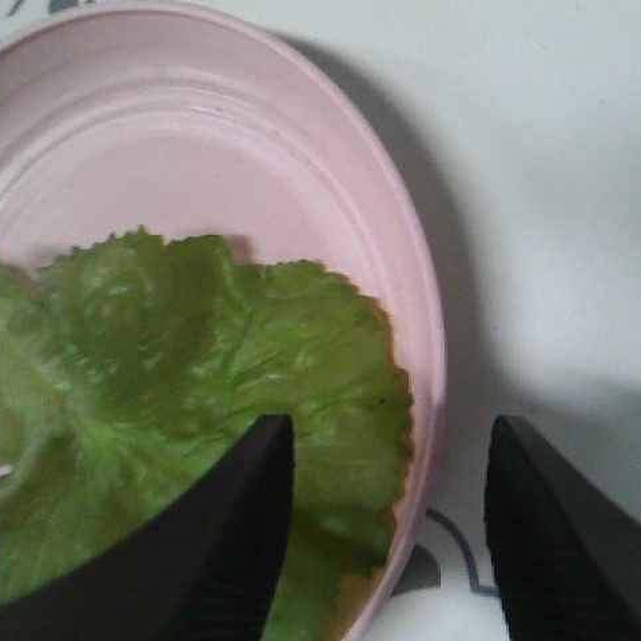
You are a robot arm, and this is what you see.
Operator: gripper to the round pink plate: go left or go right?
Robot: Left.
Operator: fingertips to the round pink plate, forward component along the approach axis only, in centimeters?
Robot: 11.5 cm.
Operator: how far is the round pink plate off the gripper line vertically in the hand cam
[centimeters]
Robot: Up 5.0 cm.
